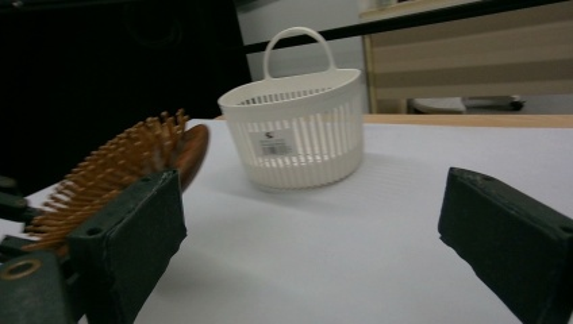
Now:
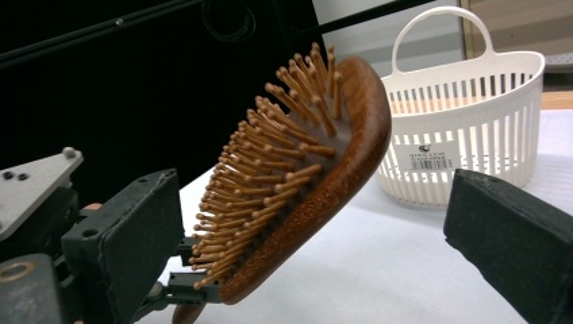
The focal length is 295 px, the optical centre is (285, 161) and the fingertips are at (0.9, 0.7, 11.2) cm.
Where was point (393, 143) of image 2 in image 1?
[248, 131]
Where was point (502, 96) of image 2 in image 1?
[320, 93]
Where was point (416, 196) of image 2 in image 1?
[270, 180]
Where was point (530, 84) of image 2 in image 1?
[343, 87]
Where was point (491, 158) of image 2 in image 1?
[320, 147]
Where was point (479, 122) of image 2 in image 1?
[306, 113]
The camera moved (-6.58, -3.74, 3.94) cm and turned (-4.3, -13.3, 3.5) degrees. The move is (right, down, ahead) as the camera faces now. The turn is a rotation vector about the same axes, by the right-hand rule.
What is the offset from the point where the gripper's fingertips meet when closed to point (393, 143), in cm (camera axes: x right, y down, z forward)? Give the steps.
Same point in image 1: (248, 131)
Lens distortion: small
Corrected for the turn = (248, 131) rotated by (4.3, 13.3, -3.5) degrees = (314, 109)
Parallax in x = 314 - 393 = -79 px
Pixels from centre = 314 - 285 = 29 px
Depth = (focal length · move right - pixels from centre · move ahead) / parallax = (295 · (-6.58) - 29 · 3.94) / (-79) = (-1941.1 - 114.26) / (-79) = -2055.36 / (-79) = 26.0 cm
Right of the camera = (x - centre x) · depth / focal length = (393 - 285) · 26.0 / 295 = 9.5 cm
Down from the camera = (y - centre y) · depth / focal length = (143 - 161) · 26.0 / 295 = -1.6 cm
From the fingertips = (right, down, depth) - fingertips = (9.5, -1.6, 26.0) - (0.9, 0.7, 11.2) = (8.6, -2.3, 14.8) cm
Between the fingers? no
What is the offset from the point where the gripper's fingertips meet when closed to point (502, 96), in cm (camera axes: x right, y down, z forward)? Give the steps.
Same point in image 1: (320, 93)
Lens distortion: small
Corrected for the turn = (320, 93) rotated by (4.3, 13.3, -3.5) degrees = (389, 60)
Parallax in x = 389 - 502 = -113 px
Pixels from centre = 389 - 285 = 104 px
Depth = (focal length · move right - pixels from centre · move ahead) / parallax = (295 · (-6.58) - 104 · 3.94) / (-113) = (-1941.1 - 409.76) / (-113) = -2350.86 / (-113) = 20.8 cm
Right of the camera ≈ 15.5 cm
Down from the camera ≈ -4.7 cm
From the fingertips = (right, down, depth) - fingertips = (15.5, -4.7, 20.8) - (0.9, 0.7, 11.2) = (14.6, -5.4, 9.6) cm
Between the fingers? no
